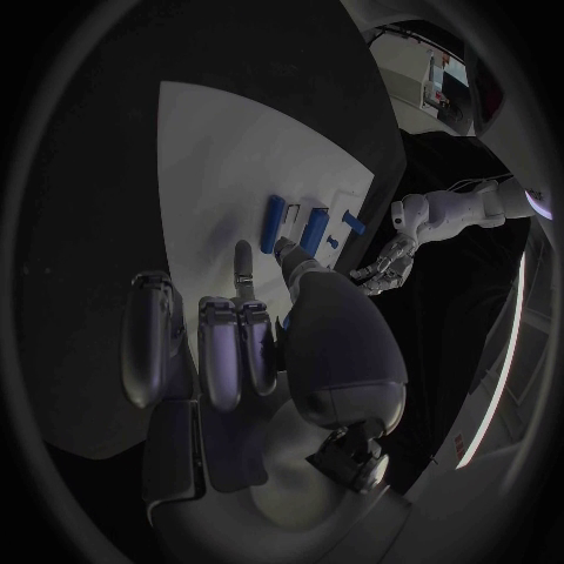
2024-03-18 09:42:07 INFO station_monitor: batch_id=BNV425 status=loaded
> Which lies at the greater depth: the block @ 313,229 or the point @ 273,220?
The block, I'd say.
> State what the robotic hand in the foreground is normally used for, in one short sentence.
It is normally used for grasping and manipulating objects.
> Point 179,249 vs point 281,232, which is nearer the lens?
Point 179,249 is in front.
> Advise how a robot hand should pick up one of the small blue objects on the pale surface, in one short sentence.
Pinch it gently across its narrow sides with the fingertips, then lift it straight up.
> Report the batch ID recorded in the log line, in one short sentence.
The batch ID is BNV425.
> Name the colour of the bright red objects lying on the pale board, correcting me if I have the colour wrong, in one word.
Blue
